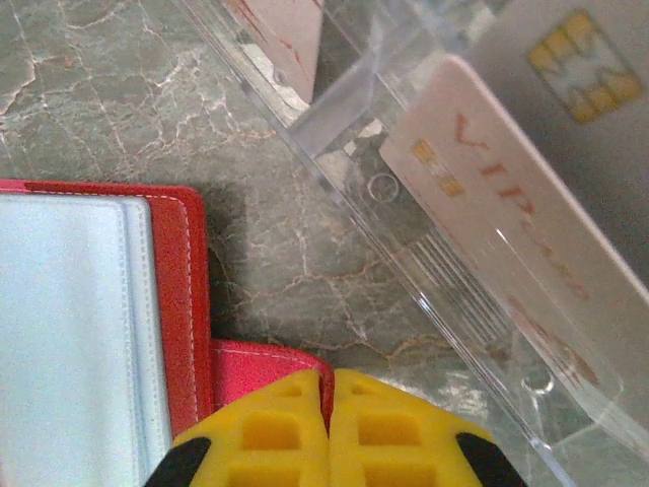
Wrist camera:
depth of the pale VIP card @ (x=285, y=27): 7.3 cm.
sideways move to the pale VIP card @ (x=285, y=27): 0.8 cm left.
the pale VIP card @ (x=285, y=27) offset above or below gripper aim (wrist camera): 7.6 cm up.
